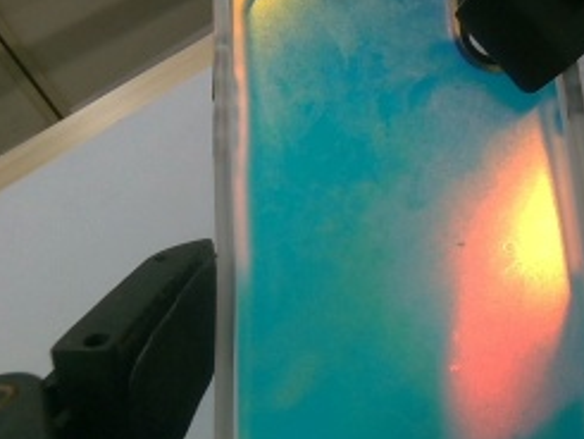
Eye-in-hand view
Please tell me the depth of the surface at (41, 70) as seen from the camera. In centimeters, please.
140 centimeters
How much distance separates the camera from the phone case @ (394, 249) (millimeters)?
91 millimeters
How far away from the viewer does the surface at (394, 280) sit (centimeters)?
9 centimeters
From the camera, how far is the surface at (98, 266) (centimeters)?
29 centimeters
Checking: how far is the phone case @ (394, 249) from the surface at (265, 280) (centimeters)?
2 centimeters
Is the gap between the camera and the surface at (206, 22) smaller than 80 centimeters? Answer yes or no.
no
